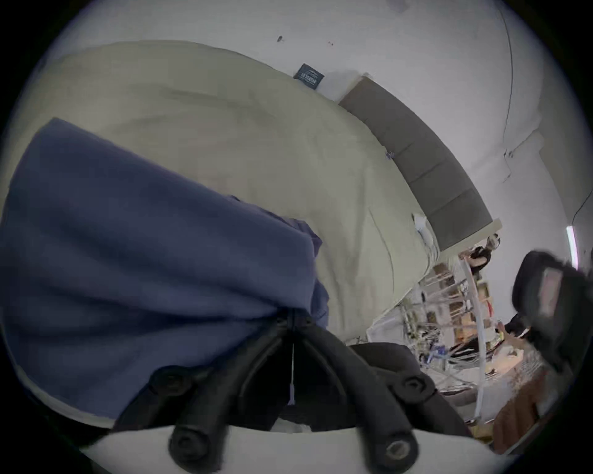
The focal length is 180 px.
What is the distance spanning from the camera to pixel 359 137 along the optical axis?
57.3 centimetres

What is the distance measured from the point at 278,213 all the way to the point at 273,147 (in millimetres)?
107

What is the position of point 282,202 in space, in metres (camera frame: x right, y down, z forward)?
(-0.015, -0.037, 0.179)

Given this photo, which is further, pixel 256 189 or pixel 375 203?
pixel 375 203

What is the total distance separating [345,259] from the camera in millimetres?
210

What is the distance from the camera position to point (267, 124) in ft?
0.76

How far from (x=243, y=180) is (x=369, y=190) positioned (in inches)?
11.64

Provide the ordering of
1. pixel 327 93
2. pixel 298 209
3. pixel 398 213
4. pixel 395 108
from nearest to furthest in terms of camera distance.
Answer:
pixel 298 209
pixel 398 213
pixel 395 108
pixel 327 93

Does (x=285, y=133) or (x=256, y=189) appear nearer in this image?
(x=256, y=189)

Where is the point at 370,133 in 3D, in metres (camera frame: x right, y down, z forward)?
(0.372, -0.528, 0.738)

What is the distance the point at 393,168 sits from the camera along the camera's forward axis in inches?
25.27

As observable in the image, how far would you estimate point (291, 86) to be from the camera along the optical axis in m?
0.49

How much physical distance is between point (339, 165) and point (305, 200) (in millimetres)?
167

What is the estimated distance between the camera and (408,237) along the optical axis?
409 millimetres

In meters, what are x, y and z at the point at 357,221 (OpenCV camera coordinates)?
(0.096, -0.026, 0.264)

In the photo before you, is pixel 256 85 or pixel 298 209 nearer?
pixel 298 209

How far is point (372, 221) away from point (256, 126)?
9.72 inches

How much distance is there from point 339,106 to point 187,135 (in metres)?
1.01

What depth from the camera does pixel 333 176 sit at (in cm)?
27.9

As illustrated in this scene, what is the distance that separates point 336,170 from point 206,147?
22.7 centimetres

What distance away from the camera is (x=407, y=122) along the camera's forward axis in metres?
0.64

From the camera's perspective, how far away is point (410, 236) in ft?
1.39

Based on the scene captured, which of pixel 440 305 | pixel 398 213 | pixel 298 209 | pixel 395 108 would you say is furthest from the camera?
pixel 440 305
